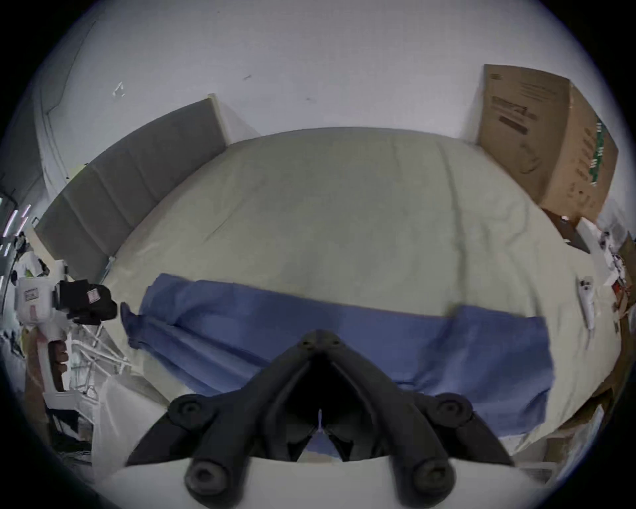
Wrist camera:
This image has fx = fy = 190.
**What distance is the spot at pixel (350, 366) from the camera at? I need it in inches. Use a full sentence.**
From where the picture was taken, the spot at pixel (350, 366) is about 2.7 inches away.

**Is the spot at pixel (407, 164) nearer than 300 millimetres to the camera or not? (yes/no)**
No

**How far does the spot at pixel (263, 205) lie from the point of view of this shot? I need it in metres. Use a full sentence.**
The z-distance from the camera to the spot at pixel (263, 205) is 0.404 metres.

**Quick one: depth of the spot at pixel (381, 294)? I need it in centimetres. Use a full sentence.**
The camera sees the spot at pixel (381, 294) at a depth of 23.1 centimetres.

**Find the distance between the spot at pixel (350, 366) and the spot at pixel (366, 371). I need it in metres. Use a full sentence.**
As the crow flies, the spot at pixel (350, 366) to the spot at pixel (366, 371) is 0.007 metres.

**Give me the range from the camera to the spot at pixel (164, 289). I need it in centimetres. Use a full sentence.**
Seen from the camera, the spot at pixel (164, 289) lies at a depth of 27.8 centimetres.

